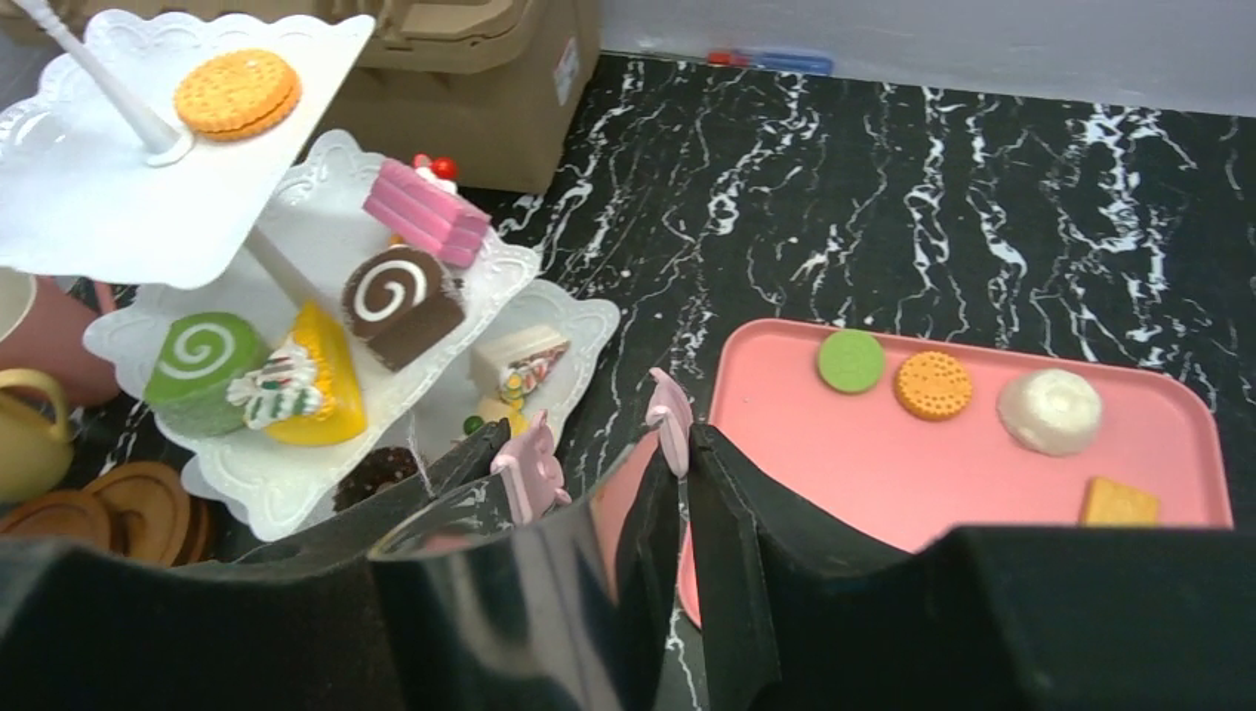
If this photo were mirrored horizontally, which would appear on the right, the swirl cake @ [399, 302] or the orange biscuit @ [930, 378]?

the swirl cake

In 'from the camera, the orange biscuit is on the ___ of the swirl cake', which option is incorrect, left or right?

left

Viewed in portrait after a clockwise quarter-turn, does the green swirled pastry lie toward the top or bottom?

top

